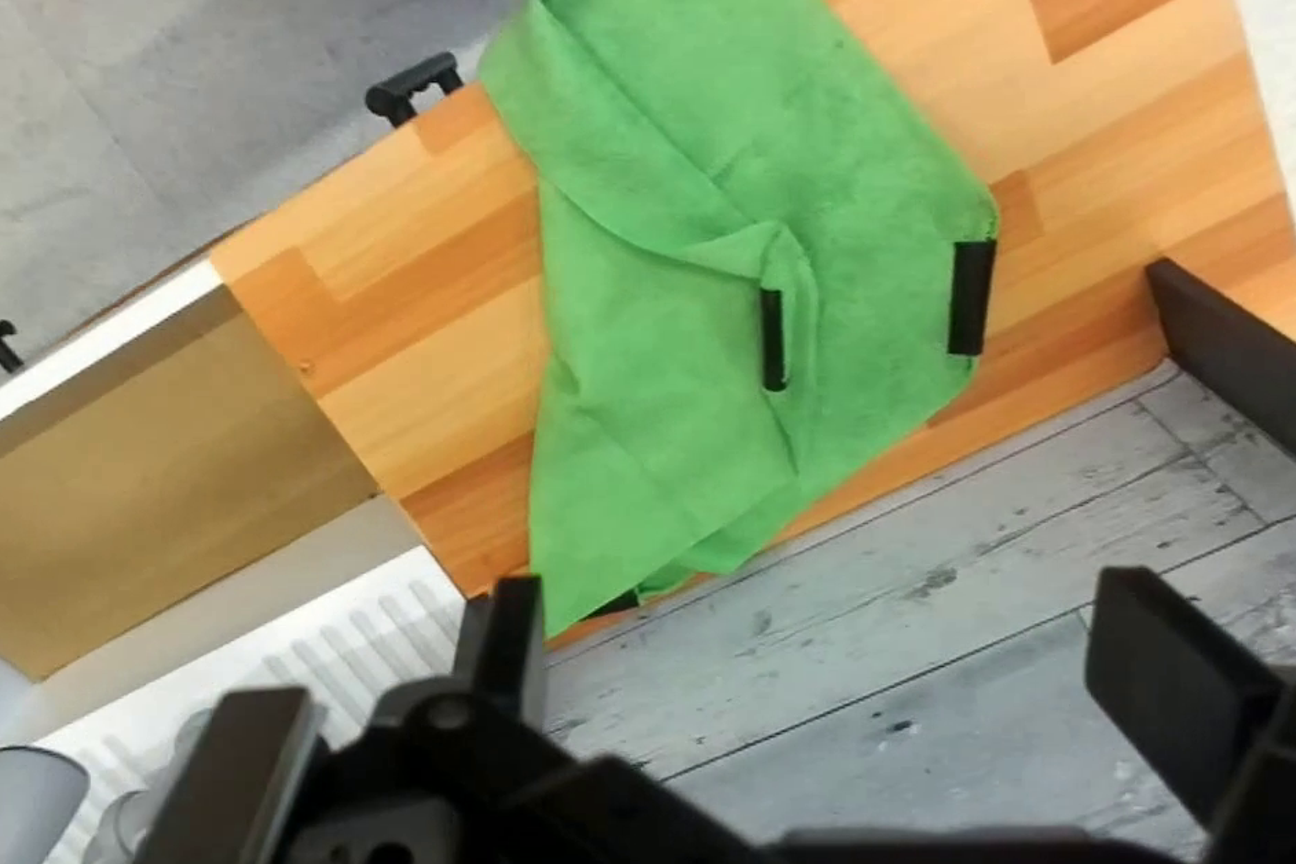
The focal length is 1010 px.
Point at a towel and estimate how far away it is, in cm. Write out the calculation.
Pixel: (654, 398)
Opposite edges: (546, 317), (992, 270)
Span in pixels = sqrt((992 - 546)^2 + (317 - 270)^2) = 448 px
Physical span: about 19.0 cm
Depth = focal length * physical span / span in pixels = 1010 * 19.0 / 448 = 42.8 cm
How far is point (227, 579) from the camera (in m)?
0.620
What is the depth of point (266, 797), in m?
0.095
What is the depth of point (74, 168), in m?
1.011
